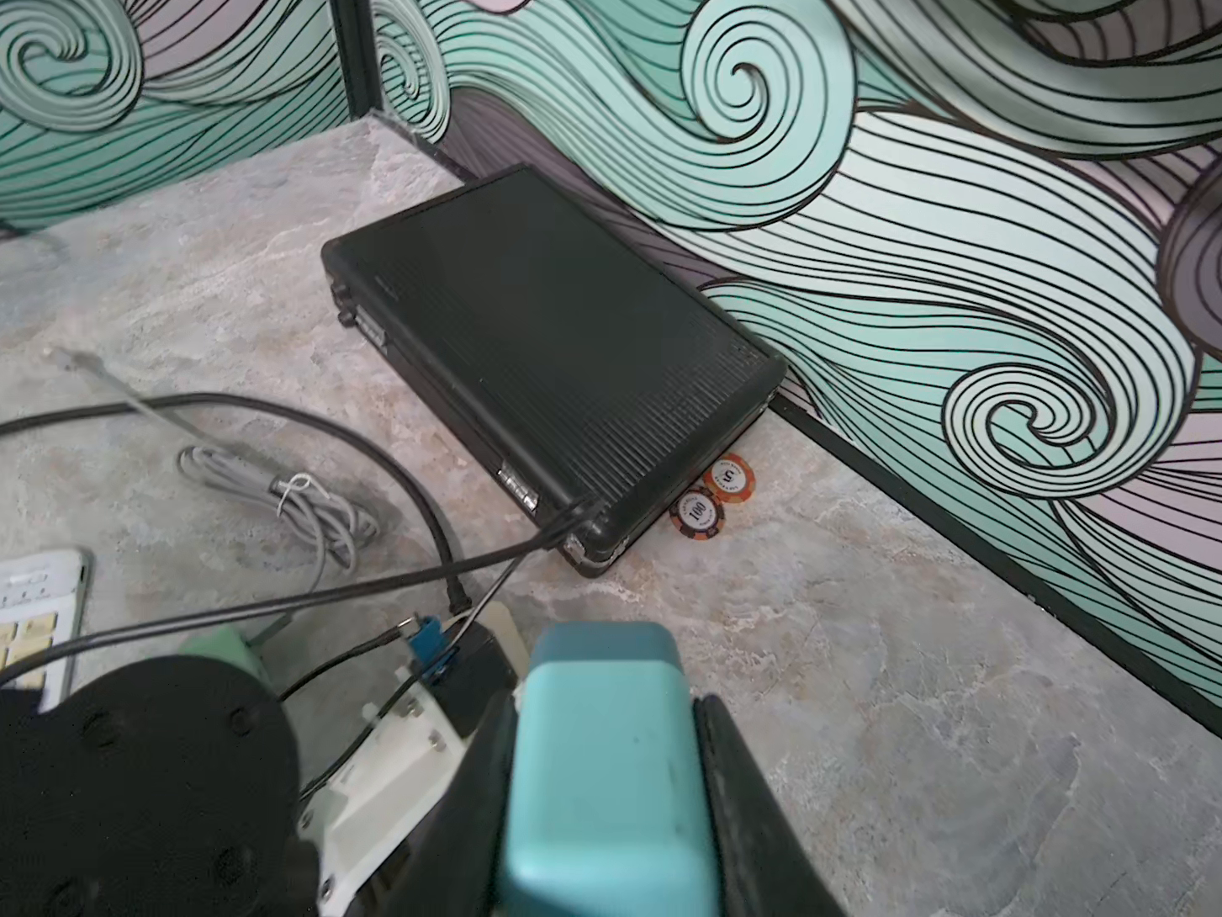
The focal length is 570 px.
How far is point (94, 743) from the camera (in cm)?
11.8
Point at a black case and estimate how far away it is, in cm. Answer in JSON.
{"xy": [590, 375], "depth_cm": 38.4}
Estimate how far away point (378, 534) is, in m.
0.36
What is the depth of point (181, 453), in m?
0.36
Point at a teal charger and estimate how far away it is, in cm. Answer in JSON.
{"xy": [607, 824], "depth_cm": 6.6}
